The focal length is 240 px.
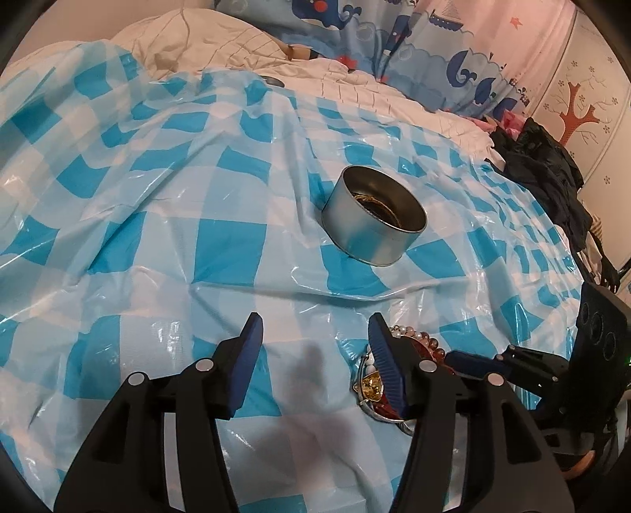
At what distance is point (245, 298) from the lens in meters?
0.18

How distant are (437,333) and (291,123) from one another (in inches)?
12.27

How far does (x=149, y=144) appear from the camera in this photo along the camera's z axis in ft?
0.66

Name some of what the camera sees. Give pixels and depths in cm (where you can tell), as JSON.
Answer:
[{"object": "round silver tin", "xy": [375, 221], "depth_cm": 19.4}, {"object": "blue whale-print cover", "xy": [434, 43]}, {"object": "blue-and-white checked plastic sheet", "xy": [221, 237], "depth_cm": 18.5}]

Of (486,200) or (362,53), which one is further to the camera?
(362,53)

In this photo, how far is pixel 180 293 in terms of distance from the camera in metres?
0.16

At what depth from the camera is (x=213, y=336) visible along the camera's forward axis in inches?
5.92

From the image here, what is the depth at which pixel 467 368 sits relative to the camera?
0.487ft

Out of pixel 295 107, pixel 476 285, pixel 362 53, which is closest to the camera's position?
pixel 476 285

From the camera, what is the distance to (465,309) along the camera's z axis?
225 millimetres

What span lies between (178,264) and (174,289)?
22 millimetres

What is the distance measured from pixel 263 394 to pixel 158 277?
114 millimetres

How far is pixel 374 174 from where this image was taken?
25.6 cm

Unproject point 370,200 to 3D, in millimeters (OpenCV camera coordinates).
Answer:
(64, -64, 264)

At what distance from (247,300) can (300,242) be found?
6.5cm

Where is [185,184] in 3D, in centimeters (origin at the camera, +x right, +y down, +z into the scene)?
(-11.4, -6.5, 18.9)

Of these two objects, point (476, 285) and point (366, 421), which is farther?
point (476, 285)

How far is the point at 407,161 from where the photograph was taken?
1.354 feet
